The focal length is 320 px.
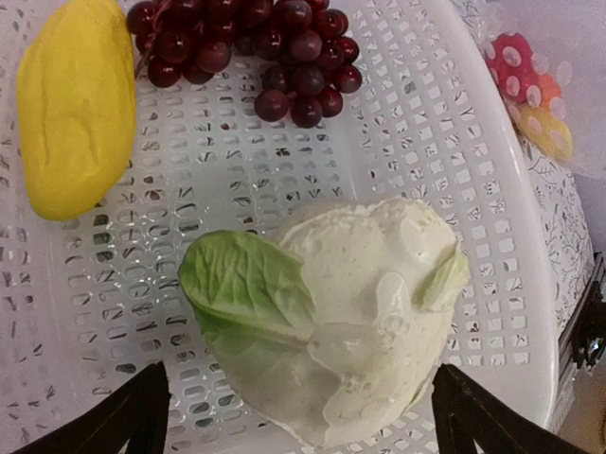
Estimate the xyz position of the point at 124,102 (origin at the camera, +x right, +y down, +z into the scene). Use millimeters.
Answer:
(-78, -54, 123)

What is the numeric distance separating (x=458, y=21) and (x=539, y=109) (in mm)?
276

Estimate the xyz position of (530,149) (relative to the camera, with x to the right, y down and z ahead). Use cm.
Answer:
(33.8, -10.7, 38.3)

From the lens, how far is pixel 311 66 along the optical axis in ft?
0.569

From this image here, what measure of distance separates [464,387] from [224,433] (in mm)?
135

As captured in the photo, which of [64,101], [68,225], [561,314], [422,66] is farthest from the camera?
[561,314]

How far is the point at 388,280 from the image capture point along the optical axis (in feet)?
0.367

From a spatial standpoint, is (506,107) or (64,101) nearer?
(64,101)

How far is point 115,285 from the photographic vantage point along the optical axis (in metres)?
0.142

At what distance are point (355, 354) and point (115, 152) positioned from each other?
12.6 cm

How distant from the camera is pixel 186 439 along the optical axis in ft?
0.458

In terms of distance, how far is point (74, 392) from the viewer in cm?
11.8

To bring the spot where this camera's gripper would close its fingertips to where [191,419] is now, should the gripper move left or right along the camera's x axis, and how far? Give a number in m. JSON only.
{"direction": "left", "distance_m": 0.058}

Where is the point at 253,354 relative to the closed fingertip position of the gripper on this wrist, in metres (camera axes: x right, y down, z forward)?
(-0.017, -0.006, 0.011)

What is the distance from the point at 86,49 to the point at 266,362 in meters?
0.148

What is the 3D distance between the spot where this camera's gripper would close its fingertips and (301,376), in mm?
13

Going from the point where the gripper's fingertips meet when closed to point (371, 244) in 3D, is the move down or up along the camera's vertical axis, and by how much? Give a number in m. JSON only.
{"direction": "up", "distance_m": 0.044}

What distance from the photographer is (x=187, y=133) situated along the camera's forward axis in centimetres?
17.3

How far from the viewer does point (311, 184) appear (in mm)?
203

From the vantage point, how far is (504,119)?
0.141 metres

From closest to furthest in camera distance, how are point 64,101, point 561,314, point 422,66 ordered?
point 64,101 < point 422,66 < point 561,314

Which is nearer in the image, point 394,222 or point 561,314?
point 394,222

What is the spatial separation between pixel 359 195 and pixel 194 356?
0.469ft

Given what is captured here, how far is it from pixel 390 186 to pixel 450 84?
0.073 meters

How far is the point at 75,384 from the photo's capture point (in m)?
0.120

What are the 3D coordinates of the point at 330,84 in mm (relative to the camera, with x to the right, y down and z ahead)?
(20, -90, 196)
